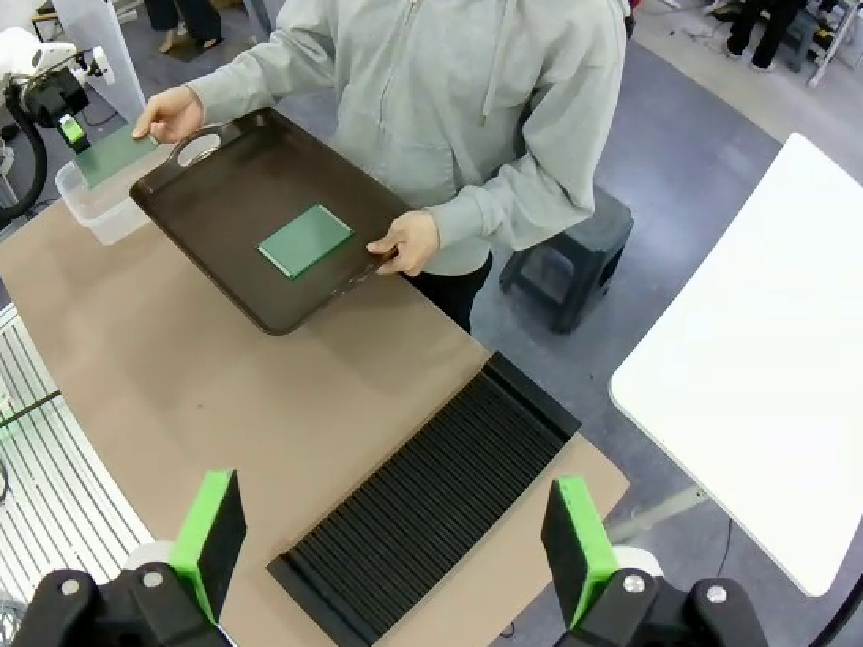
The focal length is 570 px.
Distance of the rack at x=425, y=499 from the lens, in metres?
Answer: 0.800 m
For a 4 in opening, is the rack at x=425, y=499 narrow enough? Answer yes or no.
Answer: No
